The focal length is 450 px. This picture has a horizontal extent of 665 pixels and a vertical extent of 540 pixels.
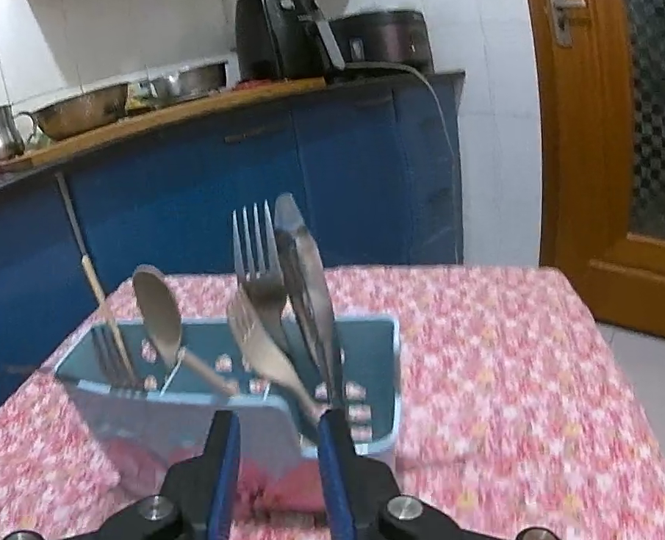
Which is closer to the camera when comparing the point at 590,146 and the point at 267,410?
the point at 267,410

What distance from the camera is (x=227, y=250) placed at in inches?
31.87

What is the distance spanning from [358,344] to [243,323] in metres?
0.06

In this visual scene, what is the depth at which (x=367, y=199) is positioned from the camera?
1.11m

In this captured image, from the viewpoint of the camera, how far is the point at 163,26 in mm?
1097

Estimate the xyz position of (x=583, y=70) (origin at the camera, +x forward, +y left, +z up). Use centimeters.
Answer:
(105.6, -72.7, 57.5)

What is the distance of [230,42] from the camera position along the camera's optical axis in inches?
50.58

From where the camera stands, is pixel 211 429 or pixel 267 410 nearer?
pixel 211 429

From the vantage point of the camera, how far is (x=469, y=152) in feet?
4.79

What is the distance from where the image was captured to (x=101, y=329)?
0.857 feet

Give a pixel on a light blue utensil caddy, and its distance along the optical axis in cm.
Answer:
(369, 380), 25.3 cm

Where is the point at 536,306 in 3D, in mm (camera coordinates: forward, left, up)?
(422, -207, -33)

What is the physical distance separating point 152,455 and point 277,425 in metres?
0.09

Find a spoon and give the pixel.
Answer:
[160, 314]

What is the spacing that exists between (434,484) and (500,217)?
1.37 metres

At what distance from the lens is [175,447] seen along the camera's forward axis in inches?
8.46

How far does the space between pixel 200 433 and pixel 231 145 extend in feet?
2.14

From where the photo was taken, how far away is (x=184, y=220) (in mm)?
727

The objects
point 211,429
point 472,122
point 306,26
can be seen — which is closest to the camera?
point 211,429

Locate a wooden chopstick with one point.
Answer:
[105,306]

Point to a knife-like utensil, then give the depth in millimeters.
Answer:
(304, 270), 232 millimeters
